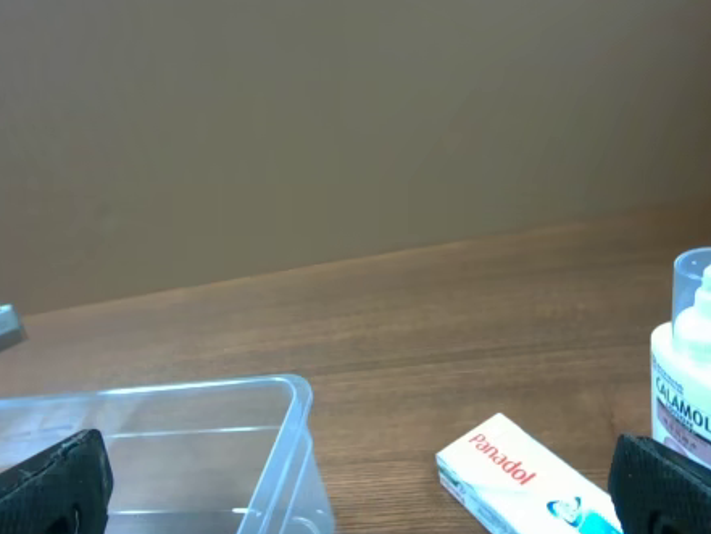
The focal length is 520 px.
<question>What's the distance between point [116, 283] and point [394, 18] (centimeters)? Answer in JSON.</question>
<answer>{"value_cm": 48.5}</answer>
<question>Could you estimate how far point [294, 500] is from the camera (centimeters)? Answer in JSON.</question>
<answer>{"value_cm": 24.8}</answer>
<question>Report the point-to-point distance between point [550, 410] and point [615, 384]. Answer in centimeters. Answer in JSON.</question>
<answer>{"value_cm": 5.0}</answer>
